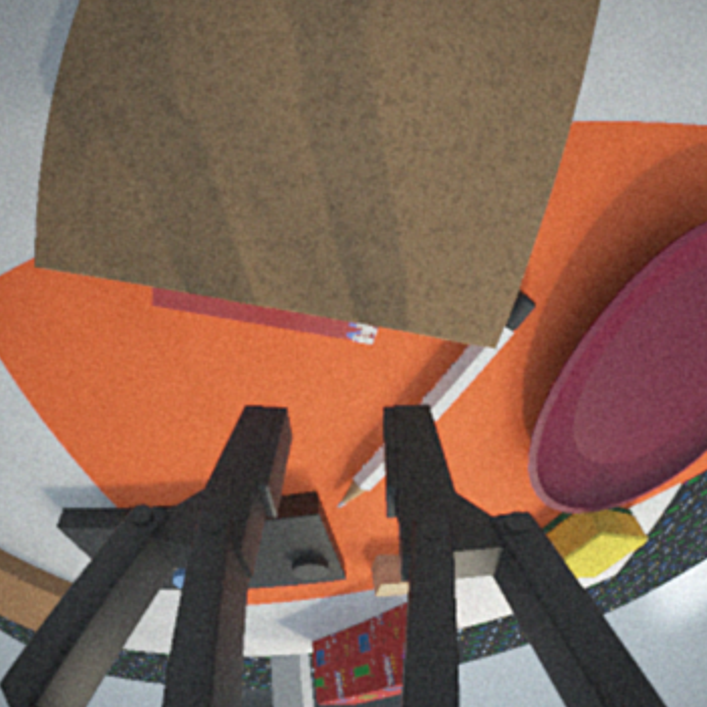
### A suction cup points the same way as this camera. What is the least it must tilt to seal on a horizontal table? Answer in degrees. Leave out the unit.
35

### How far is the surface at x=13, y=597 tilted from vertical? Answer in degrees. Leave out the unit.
81

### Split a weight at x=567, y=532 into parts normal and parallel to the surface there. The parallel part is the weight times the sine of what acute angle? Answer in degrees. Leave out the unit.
89

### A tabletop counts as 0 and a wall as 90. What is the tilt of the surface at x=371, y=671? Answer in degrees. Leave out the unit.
90

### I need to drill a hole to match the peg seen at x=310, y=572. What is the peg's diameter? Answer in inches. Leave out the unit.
0.8

